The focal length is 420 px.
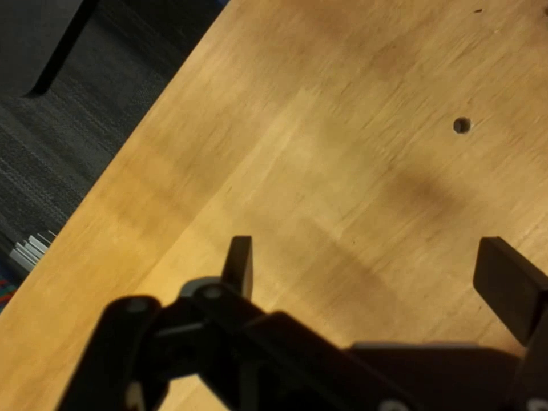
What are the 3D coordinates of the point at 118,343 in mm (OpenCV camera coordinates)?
(-35, 31, 95)

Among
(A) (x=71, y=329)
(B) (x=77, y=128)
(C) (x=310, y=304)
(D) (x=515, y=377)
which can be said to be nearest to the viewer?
(D) (x=515, y=377)

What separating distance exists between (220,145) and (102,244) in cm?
11.0

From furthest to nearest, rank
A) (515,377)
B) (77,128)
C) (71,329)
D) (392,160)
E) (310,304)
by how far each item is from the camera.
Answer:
(77,128) > (71,329) > (310,304) > (392,160) > (515,377)

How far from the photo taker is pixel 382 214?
0.254m

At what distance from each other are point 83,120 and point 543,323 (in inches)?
46.37

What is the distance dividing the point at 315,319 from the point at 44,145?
1.097 m

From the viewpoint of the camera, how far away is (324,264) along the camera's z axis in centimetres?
26.6

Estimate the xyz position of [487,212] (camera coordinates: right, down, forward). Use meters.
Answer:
(0.126, 0.004, 0.242)

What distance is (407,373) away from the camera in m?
0.086

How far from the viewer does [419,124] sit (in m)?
0.242

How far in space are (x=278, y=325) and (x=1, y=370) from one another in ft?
1.087

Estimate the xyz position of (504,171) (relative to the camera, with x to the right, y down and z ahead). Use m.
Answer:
(0.133, -0.020, 0.237)

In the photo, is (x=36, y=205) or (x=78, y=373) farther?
(x=36, y=205)

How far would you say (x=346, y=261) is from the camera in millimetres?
263

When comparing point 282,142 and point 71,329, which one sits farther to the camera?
point 71,329

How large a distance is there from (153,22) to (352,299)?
97.1cm

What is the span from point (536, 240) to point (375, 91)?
12.8 centimetres

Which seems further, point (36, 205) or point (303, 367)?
point (36, 205)

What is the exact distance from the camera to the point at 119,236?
0.291m

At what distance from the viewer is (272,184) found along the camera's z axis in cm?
26.4

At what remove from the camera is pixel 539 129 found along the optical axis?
0.230 metres

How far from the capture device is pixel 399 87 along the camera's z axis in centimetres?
24.1
